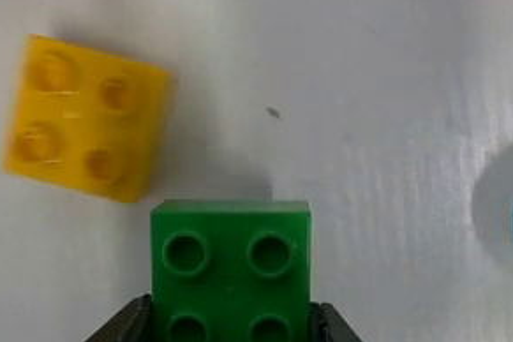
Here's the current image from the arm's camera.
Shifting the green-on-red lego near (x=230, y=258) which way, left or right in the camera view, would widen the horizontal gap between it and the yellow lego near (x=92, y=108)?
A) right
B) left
A) right
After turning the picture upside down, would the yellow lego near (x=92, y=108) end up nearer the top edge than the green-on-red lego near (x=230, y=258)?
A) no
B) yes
A) no
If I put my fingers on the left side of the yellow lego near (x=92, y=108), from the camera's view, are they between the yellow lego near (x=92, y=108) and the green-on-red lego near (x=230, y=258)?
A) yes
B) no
B) no
